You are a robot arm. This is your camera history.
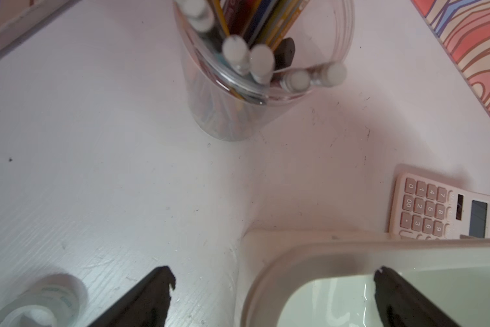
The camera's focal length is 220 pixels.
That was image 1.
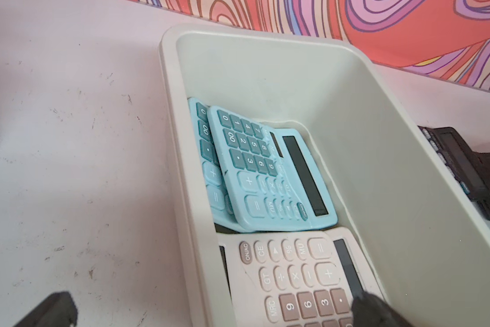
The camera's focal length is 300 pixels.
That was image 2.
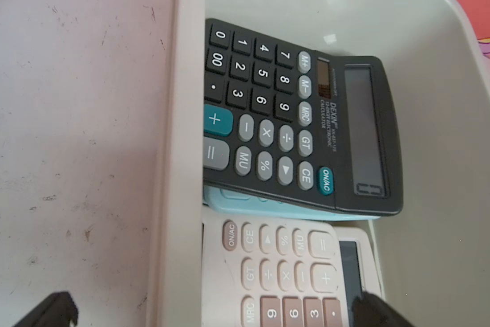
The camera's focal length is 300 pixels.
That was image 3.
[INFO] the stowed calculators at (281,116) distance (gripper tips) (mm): 136
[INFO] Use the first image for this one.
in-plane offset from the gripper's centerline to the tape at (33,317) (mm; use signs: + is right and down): [-190, 97]
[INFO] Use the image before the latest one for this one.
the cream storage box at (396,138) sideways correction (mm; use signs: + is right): 168
